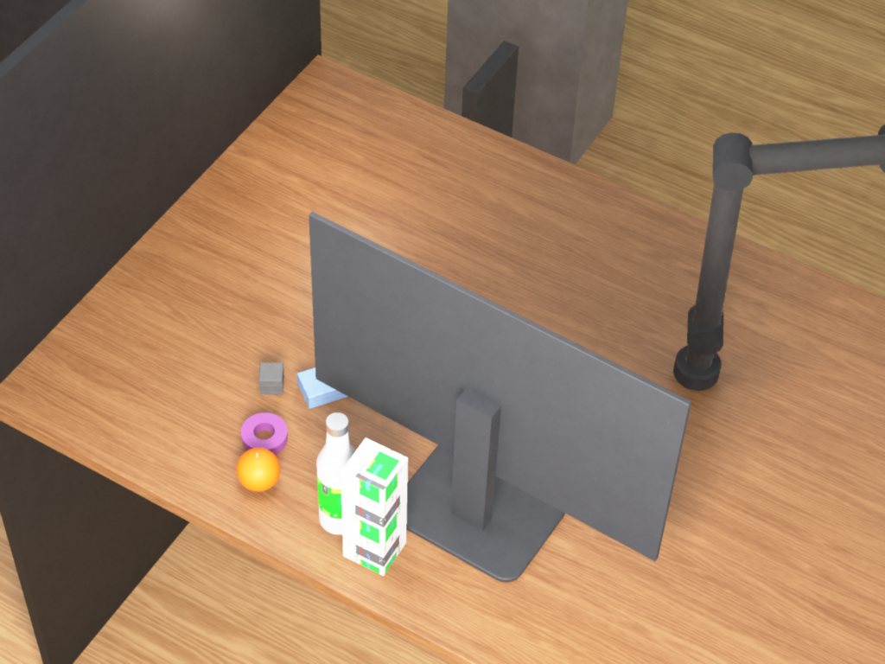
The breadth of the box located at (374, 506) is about 0.1 meters.
